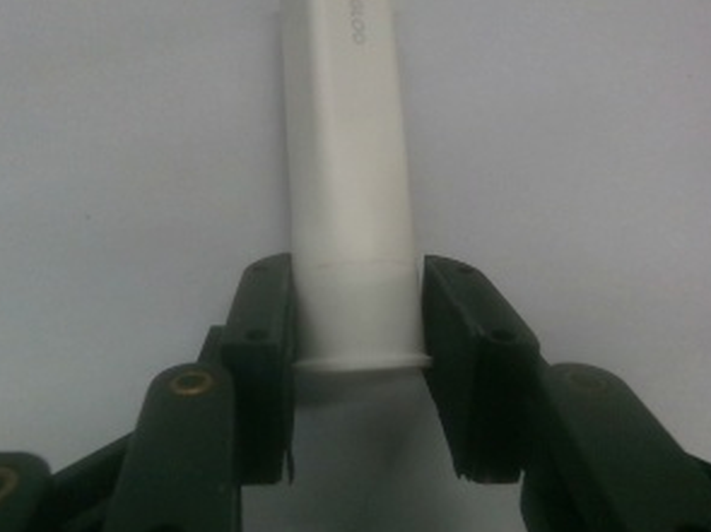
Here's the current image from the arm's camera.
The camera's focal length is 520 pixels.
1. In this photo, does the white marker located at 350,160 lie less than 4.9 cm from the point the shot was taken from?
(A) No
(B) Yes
(A)
